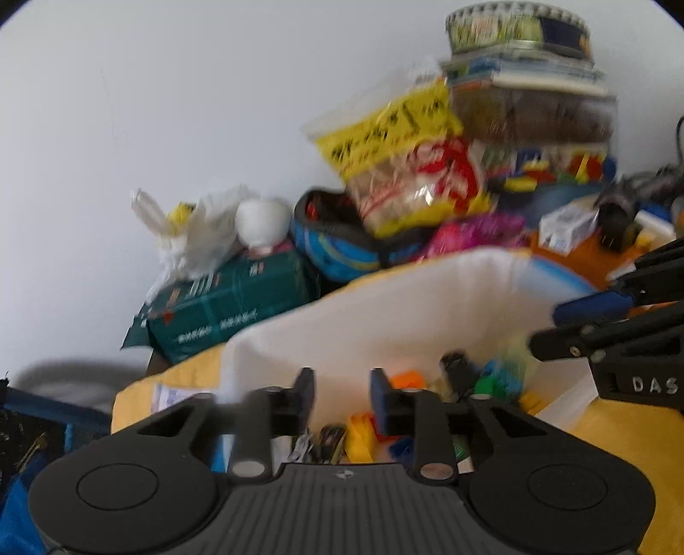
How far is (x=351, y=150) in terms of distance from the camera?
494 millimetres

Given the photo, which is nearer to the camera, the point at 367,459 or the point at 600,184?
the point at 367,459

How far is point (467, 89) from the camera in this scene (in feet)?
1.257

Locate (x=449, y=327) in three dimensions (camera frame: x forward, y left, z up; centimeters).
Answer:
(30.5, -10.7, -2.4)

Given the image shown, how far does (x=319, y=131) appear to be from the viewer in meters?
0.515

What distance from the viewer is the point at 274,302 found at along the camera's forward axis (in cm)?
45.7

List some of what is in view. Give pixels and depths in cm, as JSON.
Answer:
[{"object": "yellow snack bag", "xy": [393, 141], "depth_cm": 45.3}, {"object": "toy bricks", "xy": [361, 436], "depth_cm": 27.6}, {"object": "white-lined bag", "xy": [385, 308], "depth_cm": 27.2}]

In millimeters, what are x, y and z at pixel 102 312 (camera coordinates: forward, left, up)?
(571, 542, -21)

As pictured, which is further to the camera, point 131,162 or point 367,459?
point 131,162

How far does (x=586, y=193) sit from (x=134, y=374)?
3.388ft

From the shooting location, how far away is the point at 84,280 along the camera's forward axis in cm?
52.1

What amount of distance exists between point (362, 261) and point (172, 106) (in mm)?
434

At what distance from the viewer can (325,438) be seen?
0.937 ft

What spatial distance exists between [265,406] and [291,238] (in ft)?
1.487

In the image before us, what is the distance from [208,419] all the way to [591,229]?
0.478 meters

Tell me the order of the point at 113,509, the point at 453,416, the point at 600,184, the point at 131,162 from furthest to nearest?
the point at 131,162 > the point at 600,184 > the point at 453,416 > the point at 113,509

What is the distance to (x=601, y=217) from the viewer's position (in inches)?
12.66

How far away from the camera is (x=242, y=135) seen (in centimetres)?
48.6
